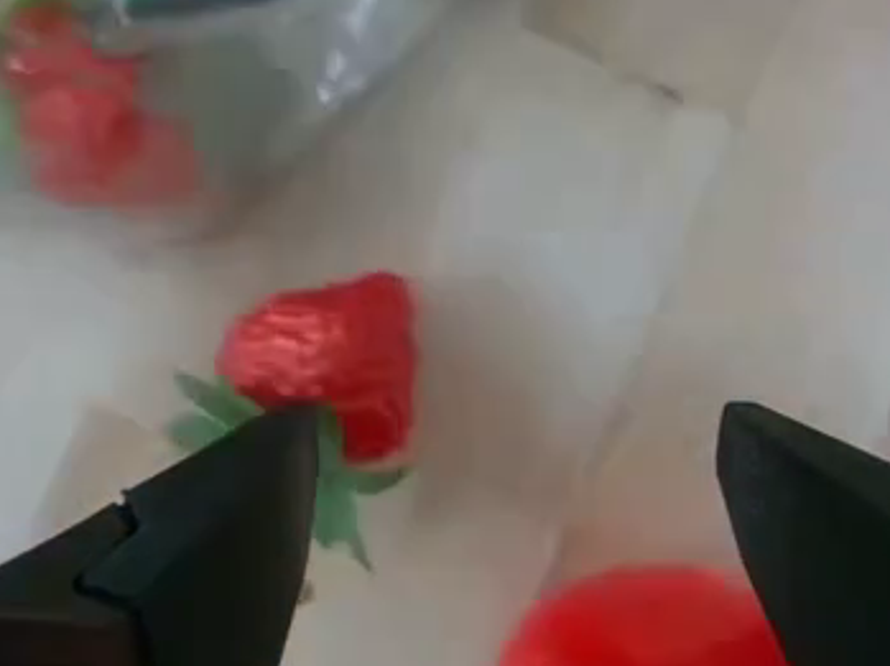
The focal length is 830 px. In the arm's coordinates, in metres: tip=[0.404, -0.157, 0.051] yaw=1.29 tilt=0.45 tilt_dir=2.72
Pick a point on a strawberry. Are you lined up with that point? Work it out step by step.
Strawberry: pixel (322, 345)
Where the gripper would land: (487, 417)
Offset right in the image ~ -0.027 m
Offset up in the image ~ 0.012 m
Image right, in the arm's axes = (cos(yaw), sin(yaw)) = (cos(1.29), sin(1.29)) = (0.277, 0.961)
Image up, in the arm's axes = (-sin(yaw), cos(yaw)) = (-0.961, 0.277)
Move = offset right * image right + offset up * image up = -0.027 * (0.277, 0.961) + 0.012 * (-0.961, 0.277) = (-0.019, -0.023) m
New position = tip + move = (0.404, -0.157) + (-0.019, -0.023) = (0.385, -0.180) m
Distance to move = sqrt((-0.019)**2 + (-0.023)**2) = 0.030 m
Lined up (within 0.02 m)? 0.030 >= 0.02, so no
